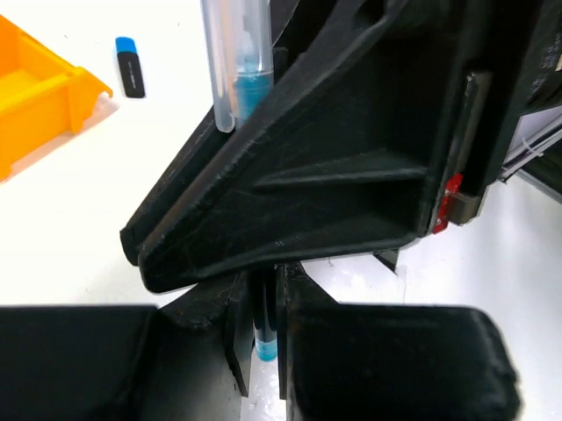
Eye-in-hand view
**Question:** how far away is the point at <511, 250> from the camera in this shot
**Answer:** The point at <511, 250> has a depth from the camera of 56.5 centimetres.

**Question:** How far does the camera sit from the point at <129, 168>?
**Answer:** Measured from the camera, the point at <129, 168> is 38.3 centimetres away.

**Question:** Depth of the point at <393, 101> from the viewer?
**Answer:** In camera coordinates, the point at <393, 101> has a depth of 9.0 centimetres.

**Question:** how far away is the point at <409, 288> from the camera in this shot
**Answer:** From where the picture was taken, the point at <409, 288> is about 44.2 centimetres away.

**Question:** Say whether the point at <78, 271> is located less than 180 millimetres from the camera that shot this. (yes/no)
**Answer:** No

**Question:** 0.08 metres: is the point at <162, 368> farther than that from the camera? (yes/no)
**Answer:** No

